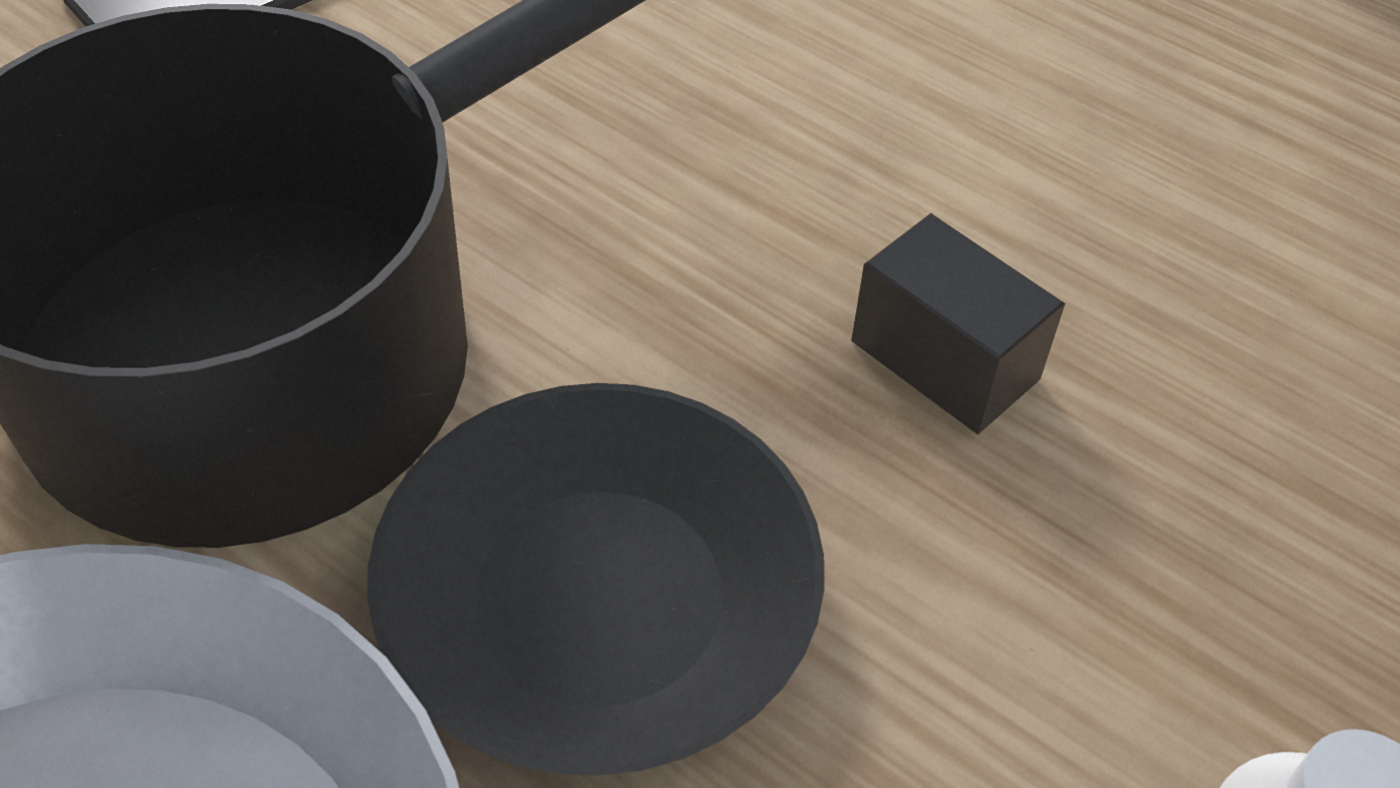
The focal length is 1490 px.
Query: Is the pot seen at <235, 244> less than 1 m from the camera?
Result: yes
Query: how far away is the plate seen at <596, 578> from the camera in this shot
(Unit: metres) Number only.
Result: 0.493
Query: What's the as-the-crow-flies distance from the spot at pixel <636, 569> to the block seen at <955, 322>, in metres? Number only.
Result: 0.138
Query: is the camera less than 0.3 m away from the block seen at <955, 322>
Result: no
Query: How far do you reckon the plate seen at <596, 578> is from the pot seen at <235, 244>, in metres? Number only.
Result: 0.209
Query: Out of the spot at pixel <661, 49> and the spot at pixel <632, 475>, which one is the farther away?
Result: spot at pixel <661, 49>
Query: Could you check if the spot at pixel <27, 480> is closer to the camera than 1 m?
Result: yes
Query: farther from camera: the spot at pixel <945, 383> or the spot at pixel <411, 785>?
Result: spot at pixel <945, 383>
